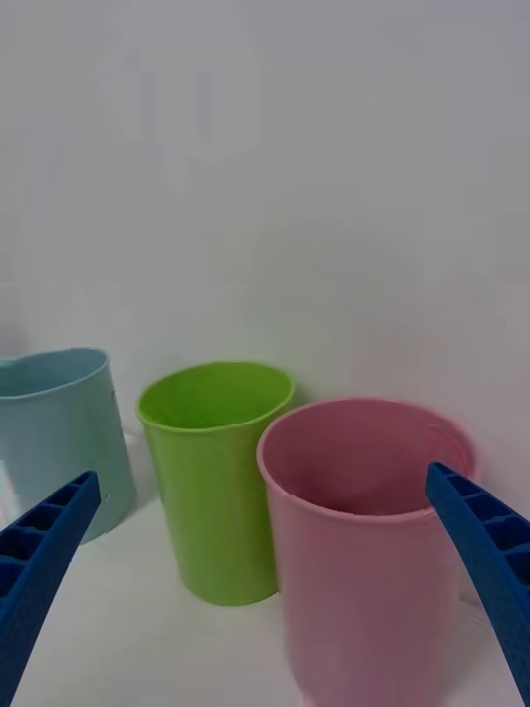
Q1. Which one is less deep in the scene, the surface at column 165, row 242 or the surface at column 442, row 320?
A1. The surface at column 442, row 320.

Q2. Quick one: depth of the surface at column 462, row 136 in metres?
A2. 0.324m.

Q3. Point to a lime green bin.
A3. column 215, row 497

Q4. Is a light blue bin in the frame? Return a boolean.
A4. True

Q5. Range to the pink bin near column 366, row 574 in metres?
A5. 0.283m.

